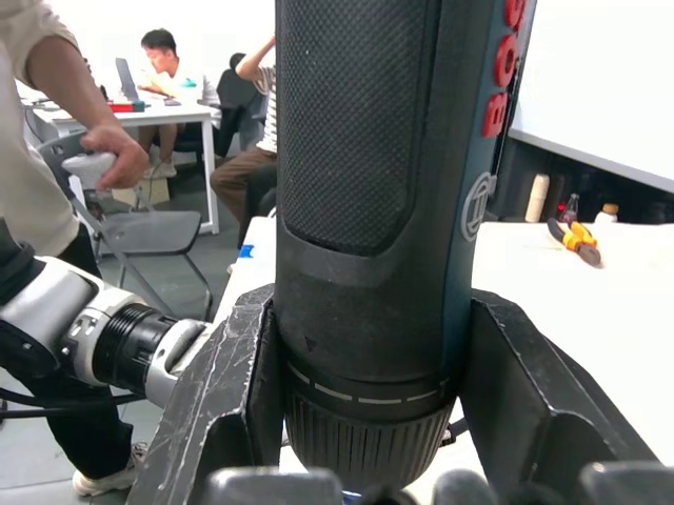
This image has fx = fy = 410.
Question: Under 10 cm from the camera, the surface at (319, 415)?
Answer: yes

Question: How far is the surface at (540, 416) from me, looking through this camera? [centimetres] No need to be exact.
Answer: Its depth is about 6 cm.

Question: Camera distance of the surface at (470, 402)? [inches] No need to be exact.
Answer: 3 in, roughly.

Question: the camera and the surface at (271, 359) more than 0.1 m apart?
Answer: no

